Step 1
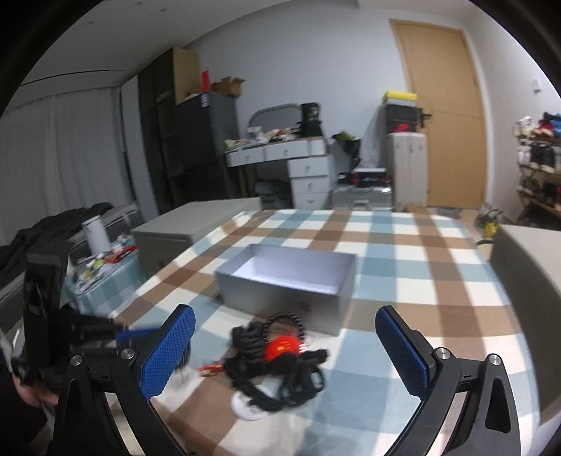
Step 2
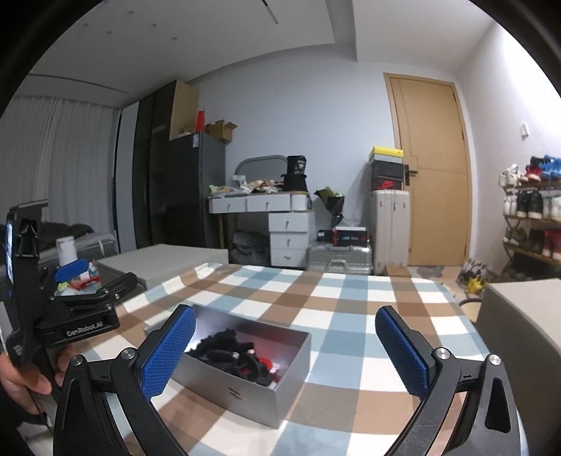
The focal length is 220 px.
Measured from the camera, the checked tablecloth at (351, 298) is 44 centimeters away.
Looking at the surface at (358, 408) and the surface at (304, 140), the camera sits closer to the surface at (358, 408).
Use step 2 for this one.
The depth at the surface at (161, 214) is 220 centimeters.
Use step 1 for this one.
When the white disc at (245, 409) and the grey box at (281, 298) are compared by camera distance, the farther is the grey box.
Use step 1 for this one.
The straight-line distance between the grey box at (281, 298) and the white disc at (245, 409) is 14 centimeters.
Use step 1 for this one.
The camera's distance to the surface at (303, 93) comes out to 181 centimeters.
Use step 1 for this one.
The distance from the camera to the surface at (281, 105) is 188 centimeters.
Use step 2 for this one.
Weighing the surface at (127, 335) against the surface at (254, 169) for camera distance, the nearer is the surface at (127, 335).
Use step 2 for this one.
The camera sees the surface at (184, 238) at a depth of 208 centimeters.
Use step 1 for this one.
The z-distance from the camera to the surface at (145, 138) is 216 centimeters.
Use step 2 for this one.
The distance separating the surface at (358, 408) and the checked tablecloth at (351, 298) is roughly 29 centimeters.
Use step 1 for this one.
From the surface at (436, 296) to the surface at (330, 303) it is 18 centimeters.
